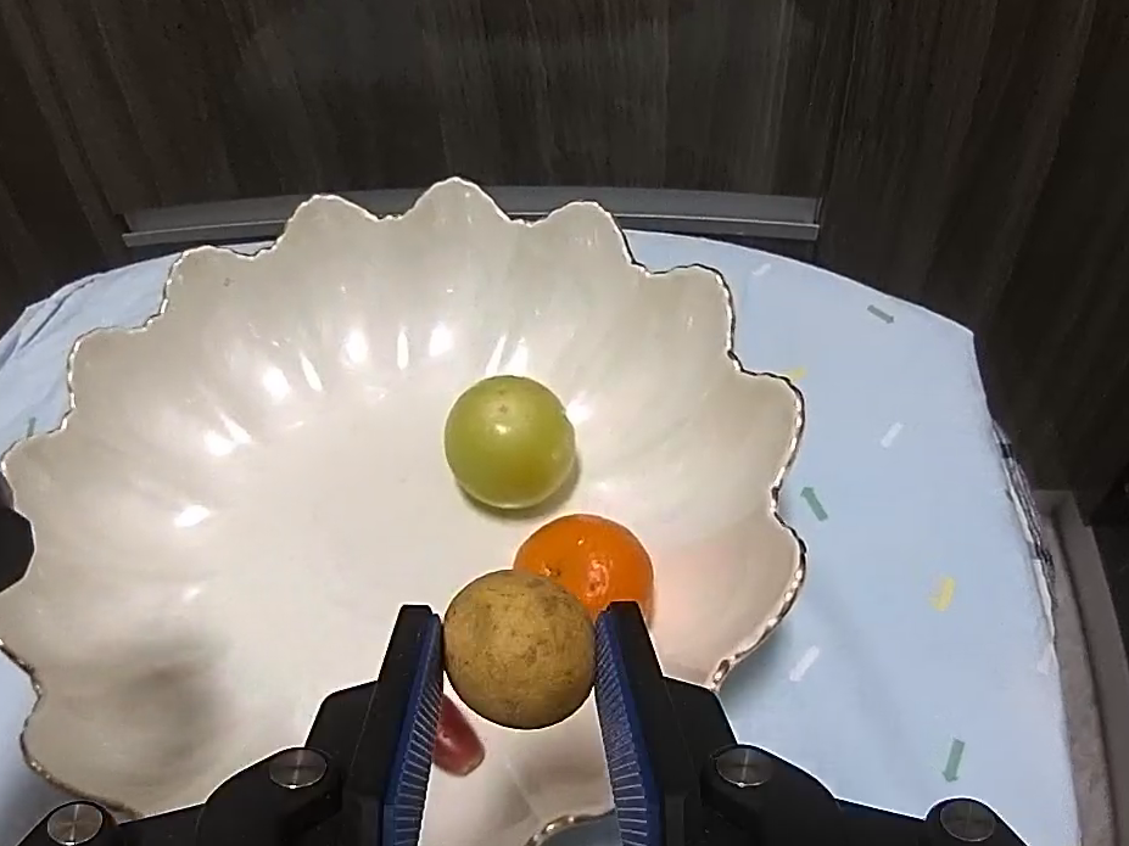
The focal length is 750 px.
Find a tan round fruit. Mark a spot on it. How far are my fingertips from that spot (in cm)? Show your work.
Where the fingertips would meet: pixel (522, 636), depth ≈ 12.9 cm
Tan round fruit: pixel (515, 632), depth ≈ 11.2 cm
Forward = object depth - fingertip depth = 11.2 - 12.9 = -1.7 cm
Right of the fingertips ≈ -0.1 cm
Down from the fingertips ≈ -0.6 cm
Distance = √(forward² + right² + down²) = √((-1.7)² + (-0.1)² + (-0.6)²) = 1.8 cm
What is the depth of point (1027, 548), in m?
0.244
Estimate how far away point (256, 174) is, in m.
0.544
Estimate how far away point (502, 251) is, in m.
0.319
